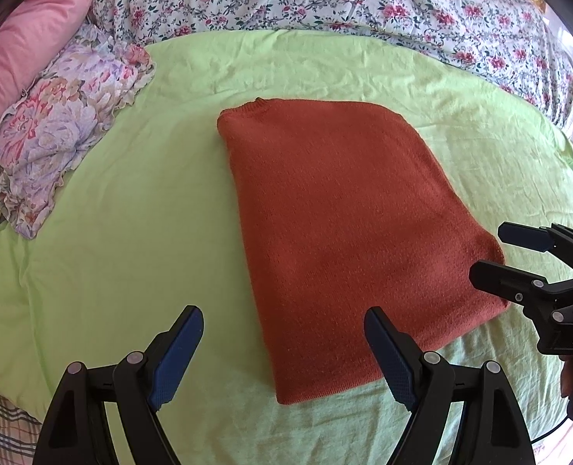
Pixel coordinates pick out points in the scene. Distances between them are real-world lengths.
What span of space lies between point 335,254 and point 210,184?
0.162 meters

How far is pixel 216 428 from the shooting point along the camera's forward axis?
0.136m

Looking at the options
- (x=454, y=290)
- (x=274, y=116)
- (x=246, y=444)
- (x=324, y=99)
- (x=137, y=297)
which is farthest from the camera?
(x=324, y=99)

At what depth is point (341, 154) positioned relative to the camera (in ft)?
0.703

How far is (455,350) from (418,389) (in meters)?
0.166

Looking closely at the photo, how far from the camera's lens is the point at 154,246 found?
21.7cm

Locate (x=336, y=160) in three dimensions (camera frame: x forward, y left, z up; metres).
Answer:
(0.210, -0.046, 0.067)

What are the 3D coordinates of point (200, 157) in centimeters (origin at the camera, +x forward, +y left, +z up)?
(27.3, 10.6, 9.4)

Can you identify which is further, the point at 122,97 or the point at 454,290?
the point at 122,97

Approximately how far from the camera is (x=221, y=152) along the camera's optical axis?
0.901ft

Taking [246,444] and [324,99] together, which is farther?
[324,99]

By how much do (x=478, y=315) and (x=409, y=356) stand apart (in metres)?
0.143

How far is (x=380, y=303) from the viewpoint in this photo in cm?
15.0

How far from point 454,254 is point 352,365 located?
0.420 ft

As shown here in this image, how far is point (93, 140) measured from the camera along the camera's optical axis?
0.308m

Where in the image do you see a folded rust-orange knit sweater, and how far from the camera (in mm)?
(339, 232), 174 mm

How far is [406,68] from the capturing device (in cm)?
31.9

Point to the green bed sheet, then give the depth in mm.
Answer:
(134, 224), 229 mm

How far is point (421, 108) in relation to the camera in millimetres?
319
